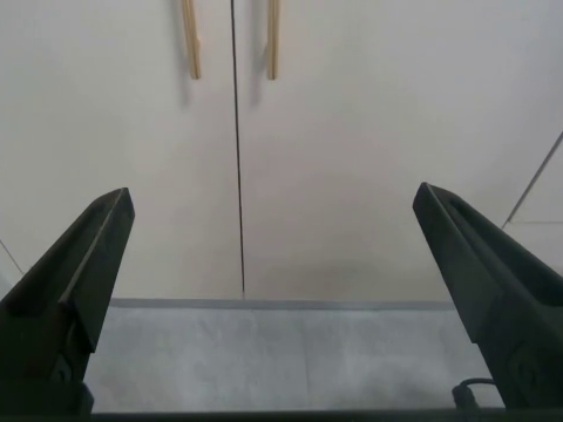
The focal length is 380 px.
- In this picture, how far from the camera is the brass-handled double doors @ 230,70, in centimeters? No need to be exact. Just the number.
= 37
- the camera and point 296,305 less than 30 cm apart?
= no
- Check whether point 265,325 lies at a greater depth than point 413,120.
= yes
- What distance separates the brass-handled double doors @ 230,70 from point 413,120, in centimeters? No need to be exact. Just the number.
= 20
